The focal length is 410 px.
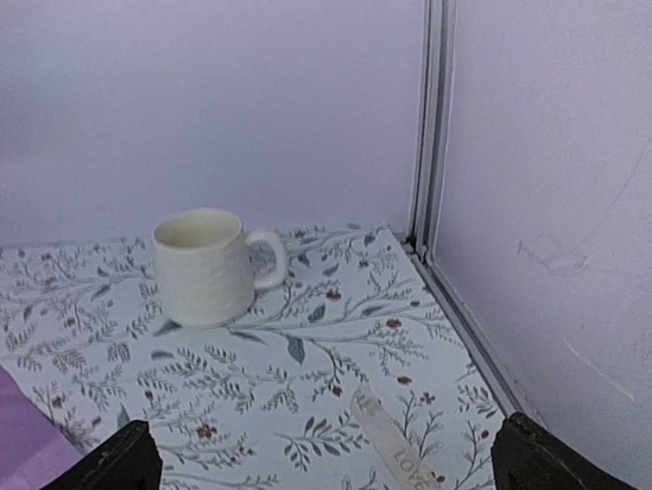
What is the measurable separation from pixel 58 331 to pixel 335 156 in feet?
1.296

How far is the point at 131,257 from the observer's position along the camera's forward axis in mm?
484

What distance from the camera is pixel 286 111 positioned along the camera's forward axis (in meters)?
0.484

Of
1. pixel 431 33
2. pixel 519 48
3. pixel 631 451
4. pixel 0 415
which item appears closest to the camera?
pixel 631 451

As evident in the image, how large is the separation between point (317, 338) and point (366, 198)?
252 millimetres

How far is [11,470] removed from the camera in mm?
206

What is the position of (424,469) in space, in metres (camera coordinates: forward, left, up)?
(0.243, -0.068, -0.153)

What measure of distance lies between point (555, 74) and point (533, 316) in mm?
219

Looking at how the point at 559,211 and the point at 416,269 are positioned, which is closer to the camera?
the point at 559,211

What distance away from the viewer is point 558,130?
289 millimetres

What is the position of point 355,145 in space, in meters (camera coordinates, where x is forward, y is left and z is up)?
(0.520, -0.039, 0.130)

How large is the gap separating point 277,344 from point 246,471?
13.2 centimetres

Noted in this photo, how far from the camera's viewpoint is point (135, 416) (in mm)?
273

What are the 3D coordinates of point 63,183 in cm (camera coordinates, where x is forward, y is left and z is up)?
(47.5, 36.4, 8.4)

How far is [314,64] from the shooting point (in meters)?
0.462

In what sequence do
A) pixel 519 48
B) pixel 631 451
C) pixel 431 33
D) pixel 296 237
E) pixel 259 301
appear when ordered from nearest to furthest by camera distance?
pixel 631 451
pixel 519 48
pixel 259 301
pixel 431 33
pixel 296 237

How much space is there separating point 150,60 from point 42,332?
33.8cm

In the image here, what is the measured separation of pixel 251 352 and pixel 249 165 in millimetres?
259

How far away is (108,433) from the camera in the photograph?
255mm

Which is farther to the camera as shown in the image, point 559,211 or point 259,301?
point 259,301

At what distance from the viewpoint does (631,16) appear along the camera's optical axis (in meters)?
0.186

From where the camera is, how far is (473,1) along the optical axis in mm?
380

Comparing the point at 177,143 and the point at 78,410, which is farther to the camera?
the point at 177,143
